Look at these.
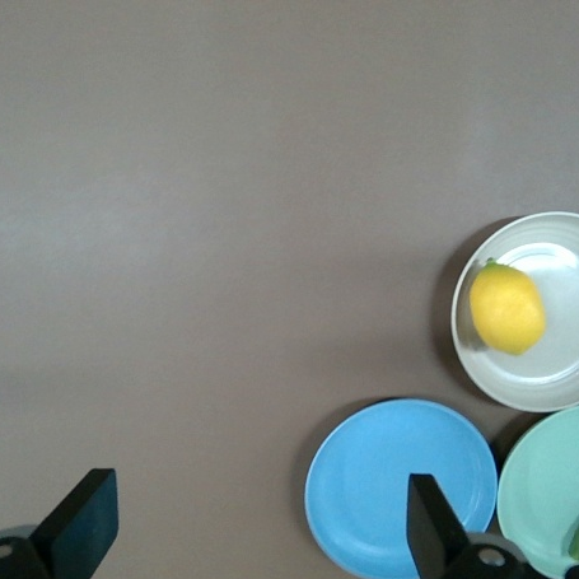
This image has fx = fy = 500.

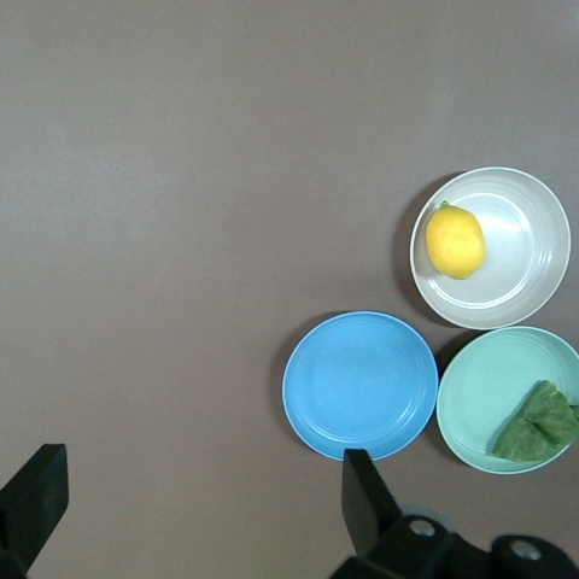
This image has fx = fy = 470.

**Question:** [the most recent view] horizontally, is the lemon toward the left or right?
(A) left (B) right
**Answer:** (B) right

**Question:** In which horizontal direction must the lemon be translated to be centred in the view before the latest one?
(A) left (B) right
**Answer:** (A) left

